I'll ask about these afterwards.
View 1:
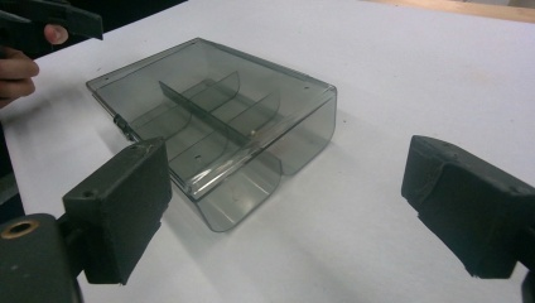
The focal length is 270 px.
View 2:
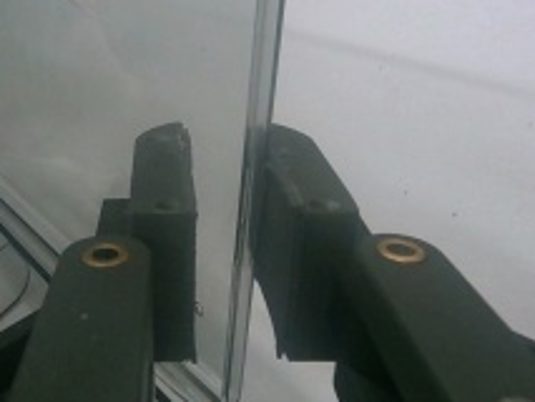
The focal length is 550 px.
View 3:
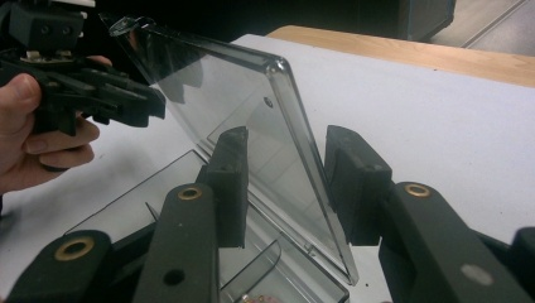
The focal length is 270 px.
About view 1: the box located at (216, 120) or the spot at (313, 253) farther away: the box located at (216, 120)
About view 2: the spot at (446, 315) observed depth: 6.5 cm
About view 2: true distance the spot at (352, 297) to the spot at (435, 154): 14.6 cm
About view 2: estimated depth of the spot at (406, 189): 20.2 cm
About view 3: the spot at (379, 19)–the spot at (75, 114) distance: 149.8 cm
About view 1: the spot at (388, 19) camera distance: 36.4 cm
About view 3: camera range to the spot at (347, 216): 8.4 cm
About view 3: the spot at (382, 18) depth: 135.8 cm
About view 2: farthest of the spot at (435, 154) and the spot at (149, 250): the spot at (435, 154)
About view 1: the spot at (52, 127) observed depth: 29.8 cm
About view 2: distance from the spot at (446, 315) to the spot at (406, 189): 14.1 cm
